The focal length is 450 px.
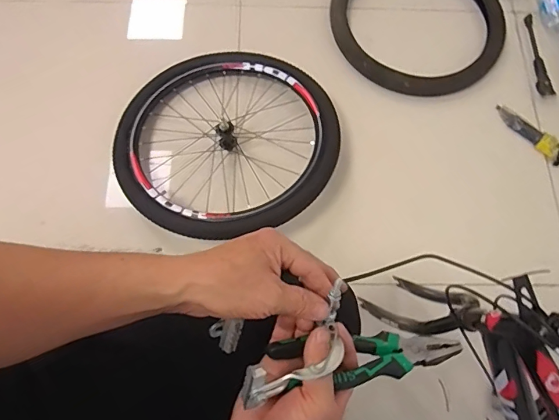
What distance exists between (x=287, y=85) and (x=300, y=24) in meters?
0.258

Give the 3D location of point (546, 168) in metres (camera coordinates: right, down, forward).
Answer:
(0.672, -0.105, 1.137)

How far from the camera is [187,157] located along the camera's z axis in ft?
3.513

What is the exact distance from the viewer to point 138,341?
0.508 meters

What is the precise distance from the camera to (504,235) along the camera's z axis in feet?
3.503

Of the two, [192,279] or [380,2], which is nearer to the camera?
[192,279]

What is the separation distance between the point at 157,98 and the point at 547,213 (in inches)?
39.73

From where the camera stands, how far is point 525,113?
116.0 centimetres

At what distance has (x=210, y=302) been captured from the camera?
0.354m

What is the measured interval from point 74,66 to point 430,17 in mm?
1110

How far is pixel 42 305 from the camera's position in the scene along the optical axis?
12.85 inches

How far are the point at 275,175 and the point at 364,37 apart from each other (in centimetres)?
49.9

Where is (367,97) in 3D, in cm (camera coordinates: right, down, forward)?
(23.0, -29.3, 118.0)

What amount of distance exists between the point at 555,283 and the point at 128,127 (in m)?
1.076

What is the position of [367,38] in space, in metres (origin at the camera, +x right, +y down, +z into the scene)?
(0.242, -0.470, 1.241)

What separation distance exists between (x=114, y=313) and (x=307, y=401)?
16.8 centimetres

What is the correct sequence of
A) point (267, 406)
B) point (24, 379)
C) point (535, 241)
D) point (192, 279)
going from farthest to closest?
point (535, 241)
point (24, 379)
point (267, 406)
point (192, 279)

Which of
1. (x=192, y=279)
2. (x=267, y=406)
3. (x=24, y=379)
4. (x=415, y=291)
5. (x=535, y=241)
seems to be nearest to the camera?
(x=192, y=279)

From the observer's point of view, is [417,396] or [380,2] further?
[380,2]

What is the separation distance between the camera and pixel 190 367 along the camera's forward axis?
0.523 metres

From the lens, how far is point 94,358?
492 mm

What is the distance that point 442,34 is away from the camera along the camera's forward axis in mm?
1243

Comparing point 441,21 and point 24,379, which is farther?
point 441,21
